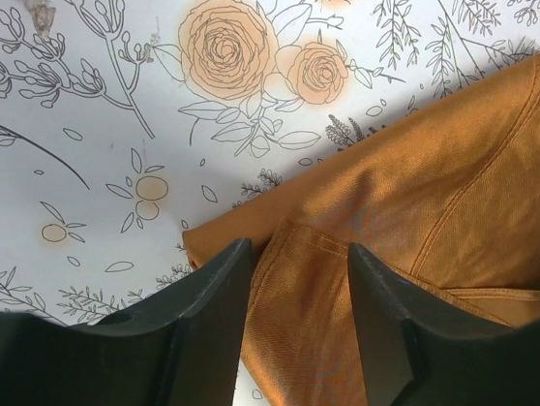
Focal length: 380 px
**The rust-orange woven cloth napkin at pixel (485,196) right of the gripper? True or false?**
True

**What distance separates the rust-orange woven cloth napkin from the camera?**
Around 227 millimetres.

